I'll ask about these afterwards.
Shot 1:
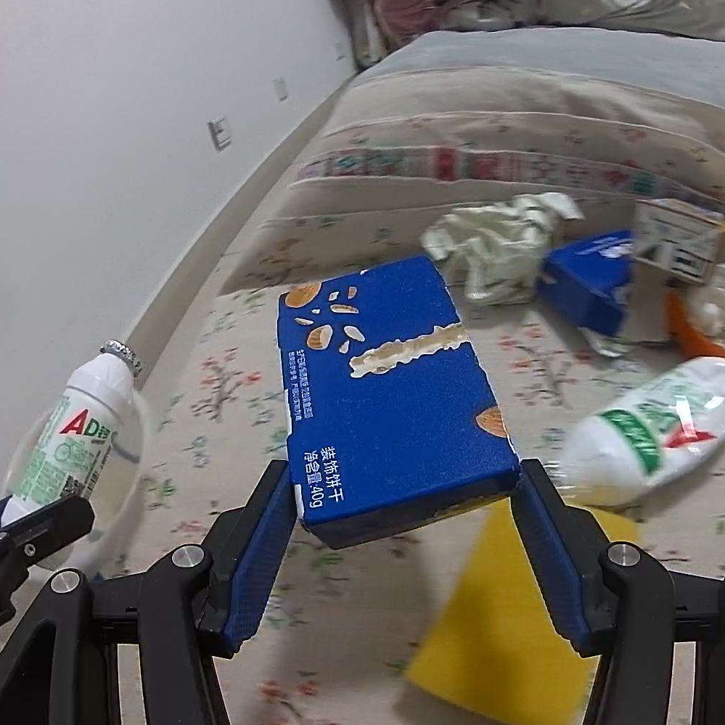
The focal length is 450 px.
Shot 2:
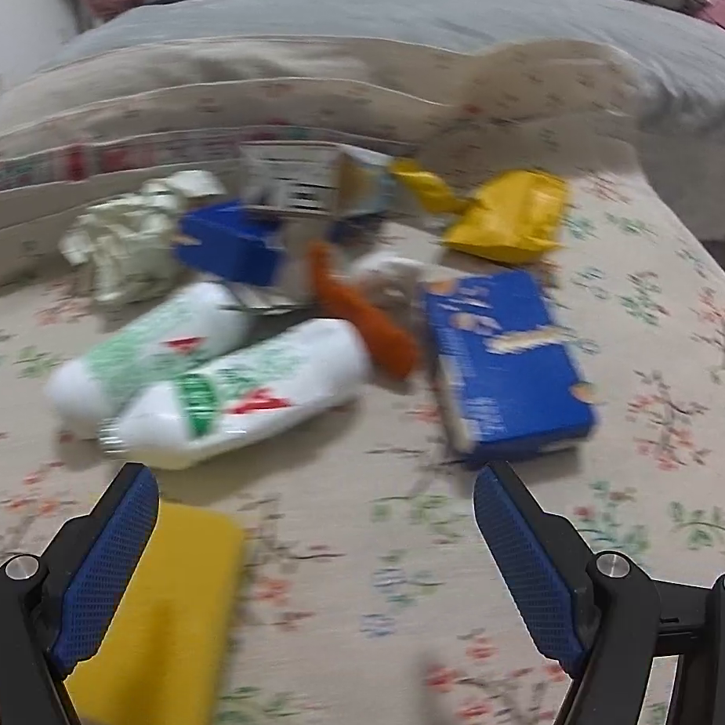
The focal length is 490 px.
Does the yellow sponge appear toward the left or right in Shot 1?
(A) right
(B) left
A
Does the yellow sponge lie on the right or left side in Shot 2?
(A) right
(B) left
B
